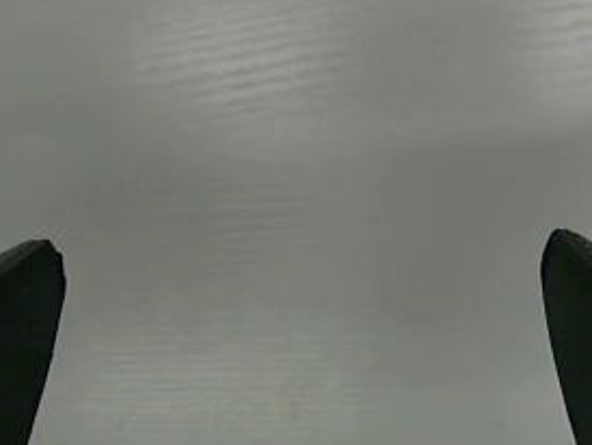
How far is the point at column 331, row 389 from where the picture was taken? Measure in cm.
32 cm, roughly.
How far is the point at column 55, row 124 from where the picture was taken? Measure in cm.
32 cm, roughly.
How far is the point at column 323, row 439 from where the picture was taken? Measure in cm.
32 cm, roughly.
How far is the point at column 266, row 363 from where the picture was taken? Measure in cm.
32 cm, roughly.
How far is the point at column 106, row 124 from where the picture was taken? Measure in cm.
31 cm, roughly.
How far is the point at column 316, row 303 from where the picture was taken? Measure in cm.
31 cm, roughly.
